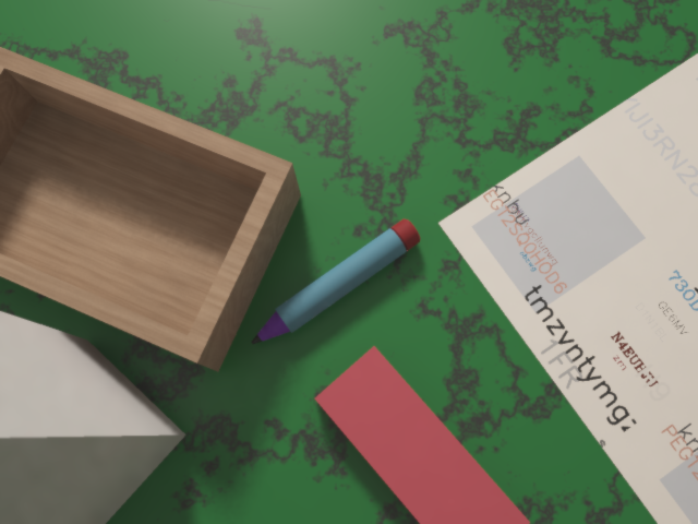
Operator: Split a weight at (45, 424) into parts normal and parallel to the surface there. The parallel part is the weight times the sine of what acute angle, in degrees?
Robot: 90°
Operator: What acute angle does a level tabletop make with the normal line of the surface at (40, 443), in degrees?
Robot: 0°
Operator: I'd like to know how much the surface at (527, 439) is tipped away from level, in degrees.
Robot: 0°
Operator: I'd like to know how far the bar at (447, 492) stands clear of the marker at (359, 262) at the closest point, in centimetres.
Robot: 2.7 centimetres
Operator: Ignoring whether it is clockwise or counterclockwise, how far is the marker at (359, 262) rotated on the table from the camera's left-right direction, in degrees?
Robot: 36°
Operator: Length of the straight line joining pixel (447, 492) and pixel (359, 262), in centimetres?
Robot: 10.6 centimetres
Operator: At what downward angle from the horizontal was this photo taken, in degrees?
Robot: 76°
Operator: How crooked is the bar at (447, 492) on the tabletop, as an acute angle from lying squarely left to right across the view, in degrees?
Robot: 49°
